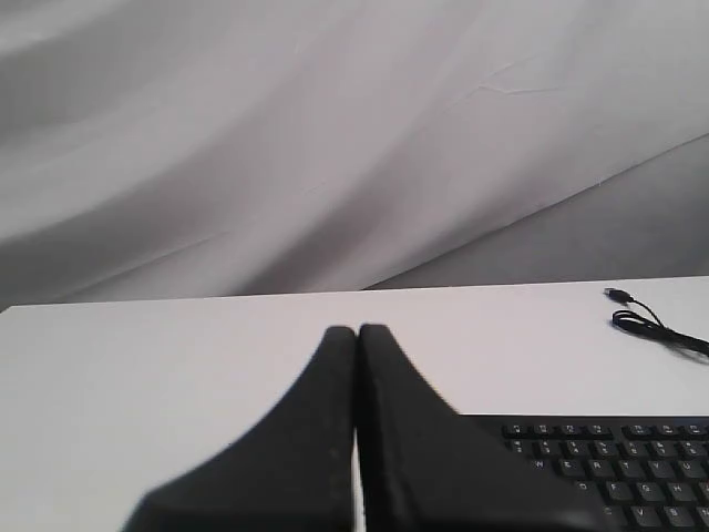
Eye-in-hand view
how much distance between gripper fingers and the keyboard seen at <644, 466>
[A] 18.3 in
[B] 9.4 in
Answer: B
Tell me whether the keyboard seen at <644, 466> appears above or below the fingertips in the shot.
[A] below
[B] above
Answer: A
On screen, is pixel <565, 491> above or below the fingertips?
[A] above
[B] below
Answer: B
